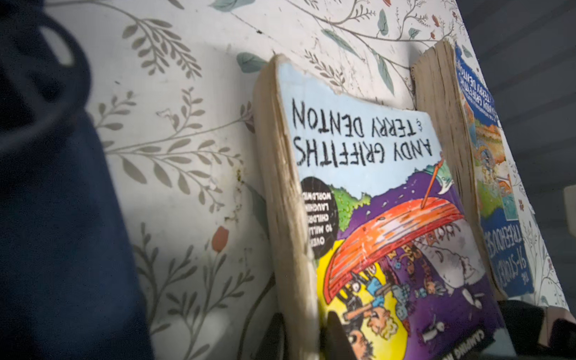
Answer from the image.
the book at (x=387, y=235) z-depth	11.7cm
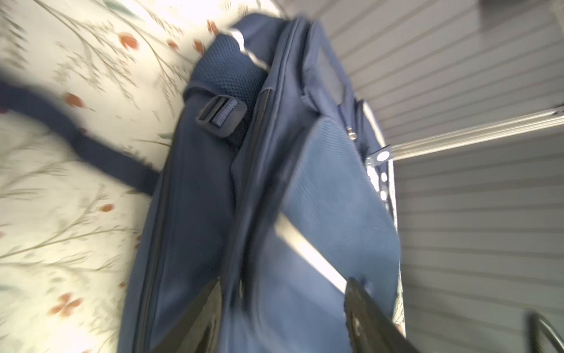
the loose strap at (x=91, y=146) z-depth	15.7cm
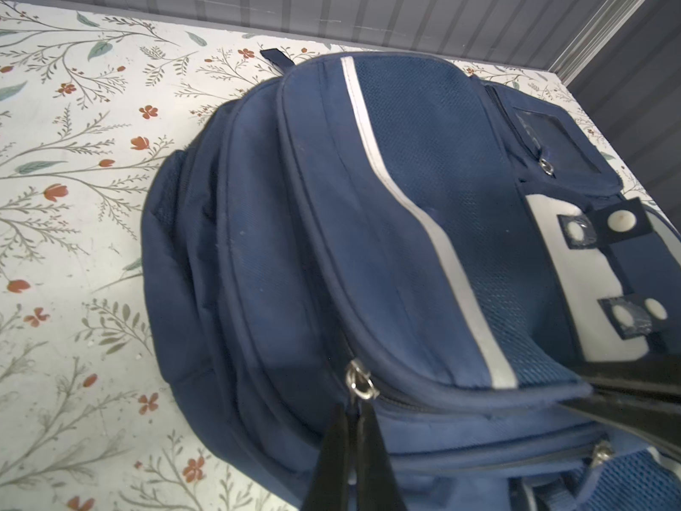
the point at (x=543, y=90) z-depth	52.6cm
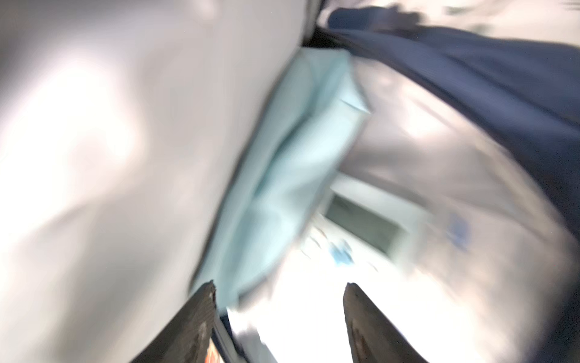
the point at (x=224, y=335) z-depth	22.2cm
